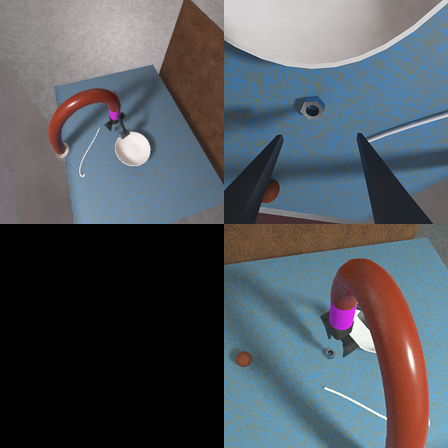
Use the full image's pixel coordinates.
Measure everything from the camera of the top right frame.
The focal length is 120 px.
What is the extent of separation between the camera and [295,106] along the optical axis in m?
0.155

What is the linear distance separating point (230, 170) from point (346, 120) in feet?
0.900

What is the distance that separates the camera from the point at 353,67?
0.129 meters

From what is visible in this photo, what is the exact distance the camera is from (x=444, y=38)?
0.381ft

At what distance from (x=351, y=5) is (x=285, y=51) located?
6.0cm

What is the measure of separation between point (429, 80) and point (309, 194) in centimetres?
35.8

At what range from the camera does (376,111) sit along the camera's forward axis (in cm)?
16.3

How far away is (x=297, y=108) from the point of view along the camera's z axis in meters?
0.157

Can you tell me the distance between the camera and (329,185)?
0.935ft

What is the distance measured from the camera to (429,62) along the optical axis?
0.128 meters

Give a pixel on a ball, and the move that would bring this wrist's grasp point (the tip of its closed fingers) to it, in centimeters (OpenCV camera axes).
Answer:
(271, 192), offset (-11.9, 14.4, 14.0)

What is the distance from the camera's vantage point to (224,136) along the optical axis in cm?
18.5

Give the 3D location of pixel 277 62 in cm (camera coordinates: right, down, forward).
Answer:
(-3.8, -3.2, 7.7)

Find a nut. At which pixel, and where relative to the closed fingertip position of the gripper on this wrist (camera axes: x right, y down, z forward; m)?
(310, 112), offset (-0.020, -0.020, 0.055)

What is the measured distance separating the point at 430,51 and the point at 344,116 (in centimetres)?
11.4

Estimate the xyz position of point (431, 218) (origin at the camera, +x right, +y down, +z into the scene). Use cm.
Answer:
(33.0, 36.8, 43.2)
